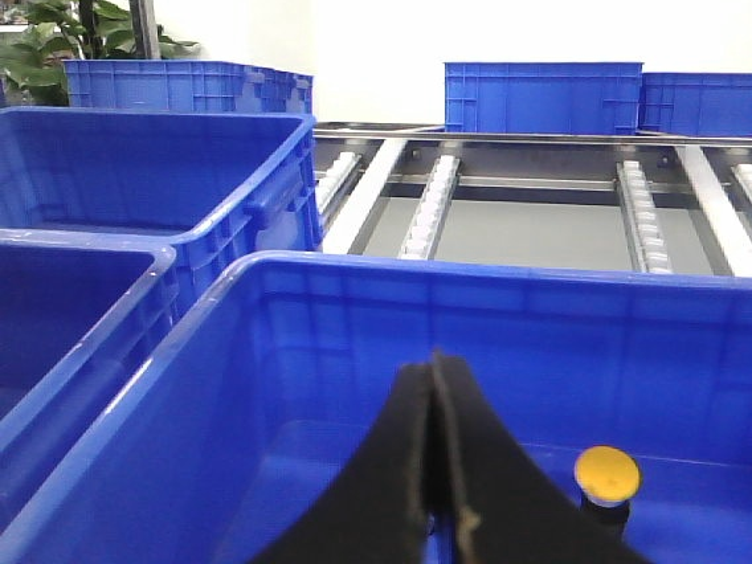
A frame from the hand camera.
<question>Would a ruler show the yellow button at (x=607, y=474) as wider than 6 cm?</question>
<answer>Nope.</answer>
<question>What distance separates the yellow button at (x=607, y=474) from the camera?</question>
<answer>The camera is 406 mm from the yellow button at (x=607, y=474).</answer>
